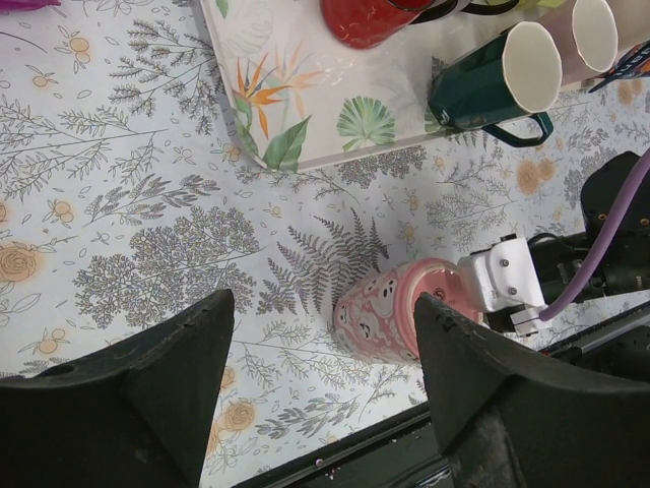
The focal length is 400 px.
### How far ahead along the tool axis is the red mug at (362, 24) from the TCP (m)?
0.316 metres

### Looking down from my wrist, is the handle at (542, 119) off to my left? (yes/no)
no

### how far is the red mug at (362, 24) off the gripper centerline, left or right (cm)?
right: 3.3 centimetres

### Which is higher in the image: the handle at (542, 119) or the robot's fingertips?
the handle at (542, 119)

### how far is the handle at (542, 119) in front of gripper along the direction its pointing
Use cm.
27.3 centimetres

